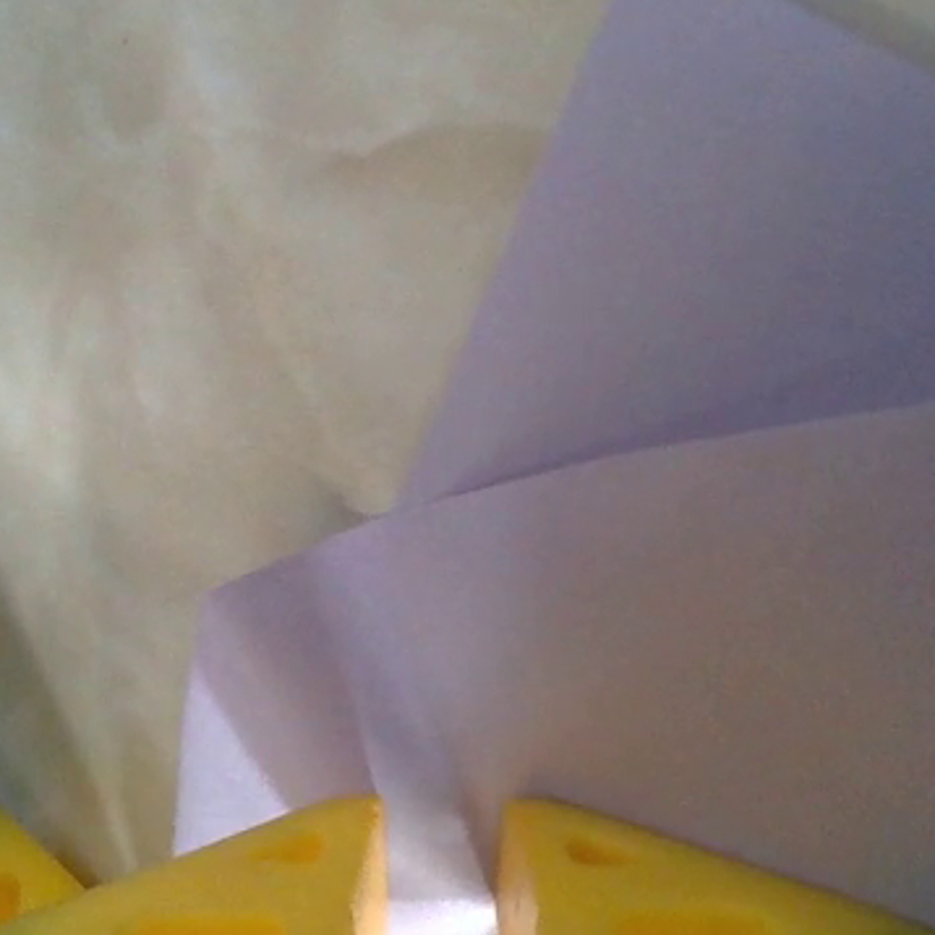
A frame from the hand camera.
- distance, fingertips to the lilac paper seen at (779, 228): 2.4 inches
